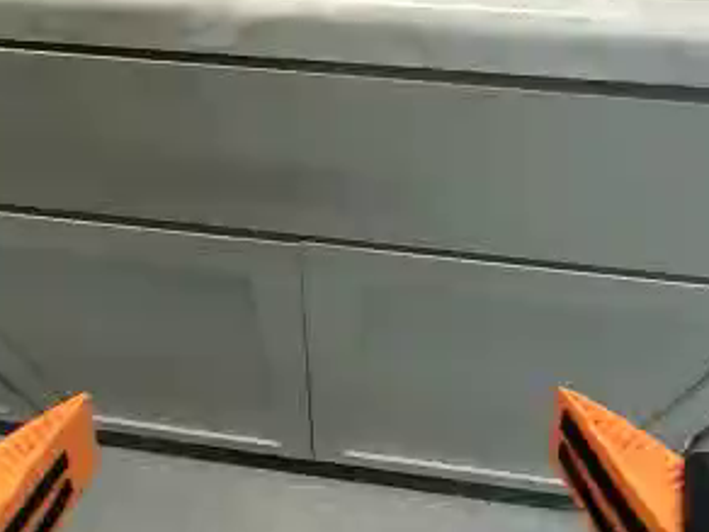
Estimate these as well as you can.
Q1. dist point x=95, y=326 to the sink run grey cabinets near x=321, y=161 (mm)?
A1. 390 millimeters

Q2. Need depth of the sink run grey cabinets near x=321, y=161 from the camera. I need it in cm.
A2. 41.2 centimeters

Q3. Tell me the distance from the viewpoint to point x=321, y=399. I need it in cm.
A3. 72.9 centimeters

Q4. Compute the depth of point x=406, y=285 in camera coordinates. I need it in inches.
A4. 20.7 inches

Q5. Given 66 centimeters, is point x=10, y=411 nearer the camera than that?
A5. No

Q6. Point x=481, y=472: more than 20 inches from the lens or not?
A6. Yes

